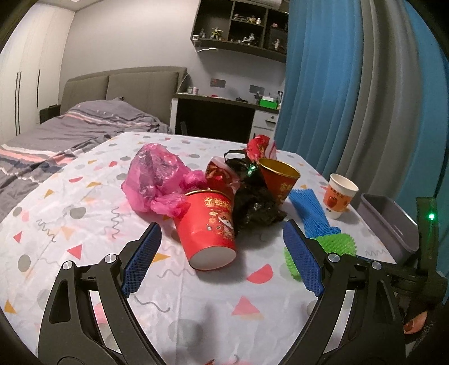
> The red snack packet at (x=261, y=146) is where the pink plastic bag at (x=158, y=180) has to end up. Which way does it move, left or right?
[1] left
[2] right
[2]
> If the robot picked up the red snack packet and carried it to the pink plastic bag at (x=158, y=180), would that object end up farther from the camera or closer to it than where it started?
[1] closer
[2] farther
[1]
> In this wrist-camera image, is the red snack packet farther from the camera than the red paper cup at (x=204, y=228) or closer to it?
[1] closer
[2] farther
[2]
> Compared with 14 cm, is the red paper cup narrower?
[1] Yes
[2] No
[1]
